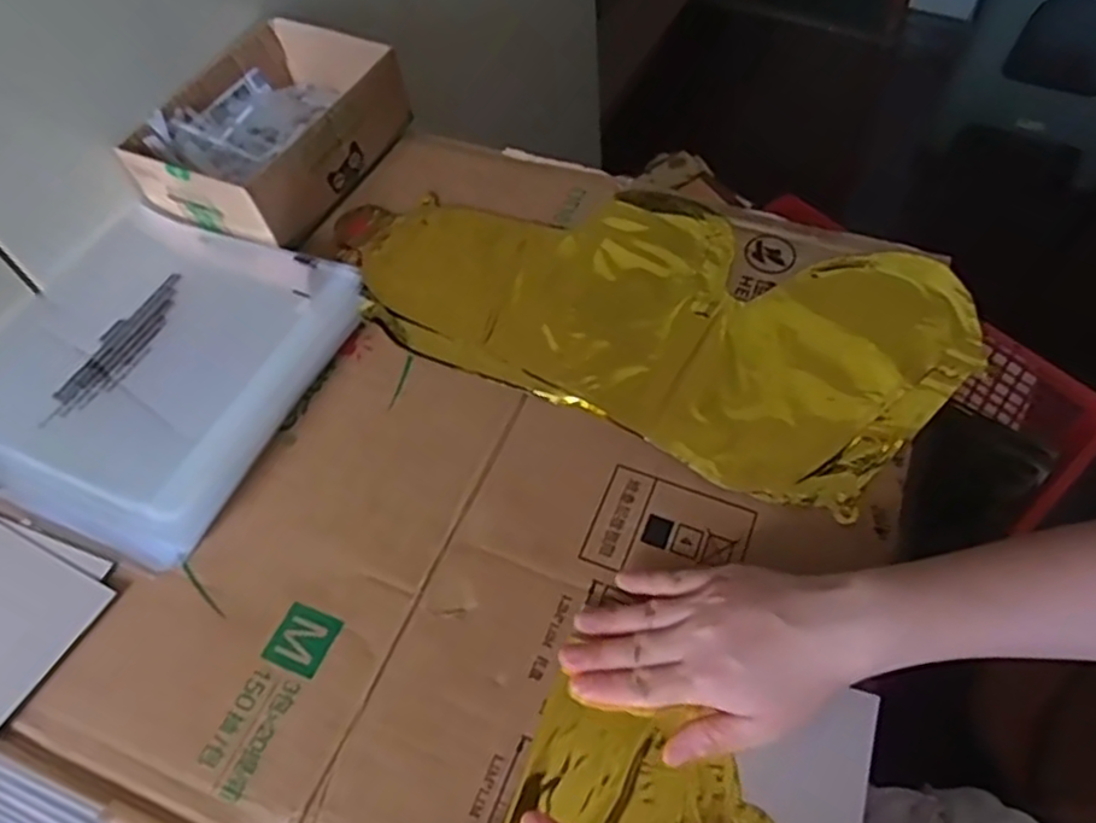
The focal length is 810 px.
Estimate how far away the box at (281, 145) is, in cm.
64.2
